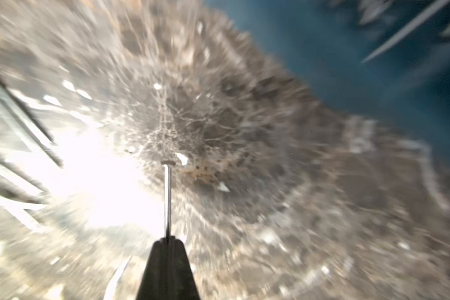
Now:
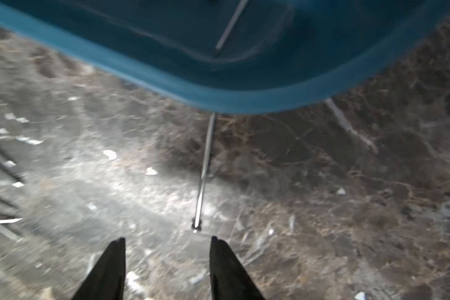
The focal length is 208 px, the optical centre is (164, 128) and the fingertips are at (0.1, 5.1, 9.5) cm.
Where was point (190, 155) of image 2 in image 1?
[271, 179]
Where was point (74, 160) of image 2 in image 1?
[136, 155]
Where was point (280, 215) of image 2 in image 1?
[339, 256]
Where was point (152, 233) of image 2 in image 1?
[202, 248]
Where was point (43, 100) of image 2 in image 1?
[119, 78]
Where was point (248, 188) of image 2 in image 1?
[318, 224]
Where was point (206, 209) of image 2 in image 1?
[268, 237]
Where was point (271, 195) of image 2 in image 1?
[338, 236]
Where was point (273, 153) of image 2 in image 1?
[354, 196]
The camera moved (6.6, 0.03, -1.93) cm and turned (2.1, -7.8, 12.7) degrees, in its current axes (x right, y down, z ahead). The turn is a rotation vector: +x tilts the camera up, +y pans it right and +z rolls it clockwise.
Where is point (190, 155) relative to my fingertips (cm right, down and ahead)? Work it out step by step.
Same point in image 1: (271, 179)
Lens distortion: small
Without the rotation = (271, 179) rotated by (-2.1, 7.8, -12.7) degrees = (321, 161)
Shift in x = 321 - 190 = 131 px
Pixels from centre = 321 - 164 = 157 px
Depth = (focal length · move right - pixels from centre · move ahead) / shift = (208 · 6.6 - 157 · (-1.93)) / 131 = (1372.8 - (-303.01)) / 131 = 1675.81 / 131 = 12.8 cm
Right of the camera ≈ 1.5 cm
Down from the camera ≈ 1.5 cm
From the fingertips = (right, down, depth) - fingertips = (1.5, 1.5, 12.8) - (0.1, 5.1, 9.5) = (1.4, -3.6, 3.3) cm
Between the fingers? no
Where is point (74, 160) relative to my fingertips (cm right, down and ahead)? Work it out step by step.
Same point in image 1: (136, 155)
Lens distortion: small
Without the rotation = (136, 155) rotated by (-2.1, 7.8, -12.7) degrees = (172, 165)
Shift in x = 172 - 74 = 98 px
Pixels from centre = 172 - 164 = 8 px
Depth = (focal length · move right - pixels from centre · move ahead) / shift = (208 · 6.6 - 8 · (-1.93)) / 98 = (1372.8 - (-15.44)) / 98 = 1388.24 / 98 = 14.2 cm
Right of the camera ≈ -6.2 cm
Down from the camera ≈ 2.0 cm
From the fingertips = (right, down, depth) - fingertips = (-6.2, 2.0, 14.2) - (0.1, 5.1, 9.5) = (-6.3, -3.1, 4.7) cm
Between the fingers? no
